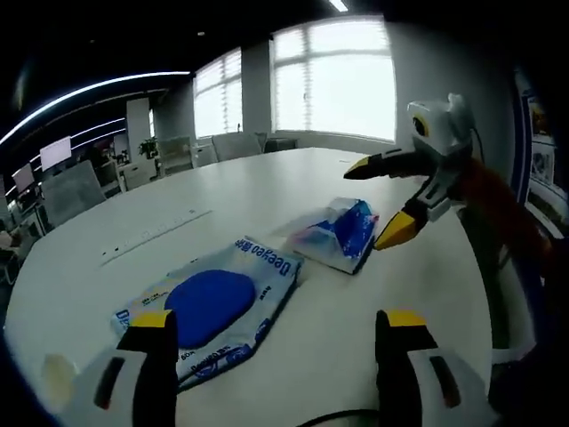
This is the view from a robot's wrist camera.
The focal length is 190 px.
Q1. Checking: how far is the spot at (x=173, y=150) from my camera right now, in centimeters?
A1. It's 221.5 cm away.

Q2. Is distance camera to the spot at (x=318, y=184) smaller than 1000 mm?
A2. yes

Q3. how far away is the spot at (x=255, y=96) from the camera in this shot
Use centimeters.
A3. The spot at (x=255, y=96) sits about 251.4 cm away.

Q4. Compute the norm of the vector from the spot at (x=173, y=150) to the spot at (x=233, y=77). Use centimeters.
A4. Somewhere around 186.3 cm.

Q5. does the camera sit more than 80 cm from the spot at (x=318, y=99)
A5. yes

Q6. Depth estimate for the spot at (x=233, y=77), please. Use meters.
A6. Looks like 2.637 m.

